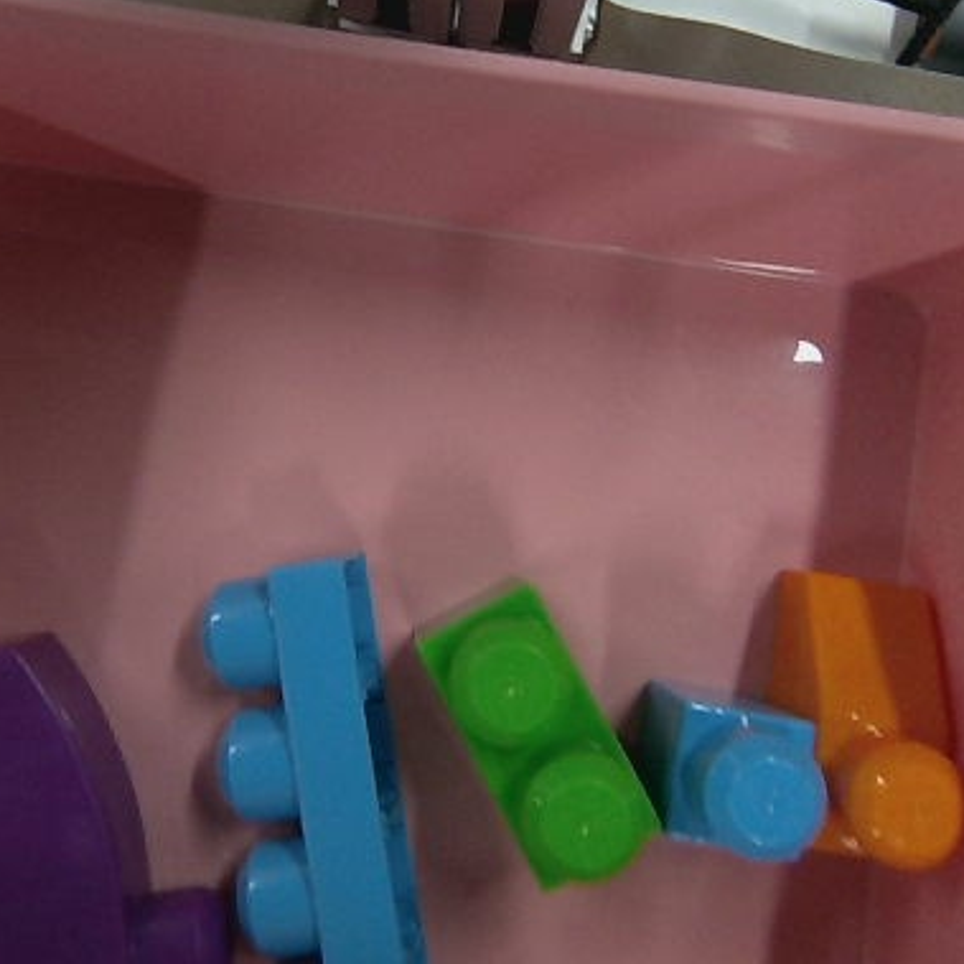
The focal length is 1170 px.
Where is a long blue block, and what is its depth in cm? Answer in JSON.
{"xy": [331, 894], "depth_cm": 26.6}
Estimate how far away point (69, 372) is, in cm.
31.4
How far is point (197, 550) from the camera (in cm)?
30.7
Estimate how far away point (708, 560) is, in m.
0.306
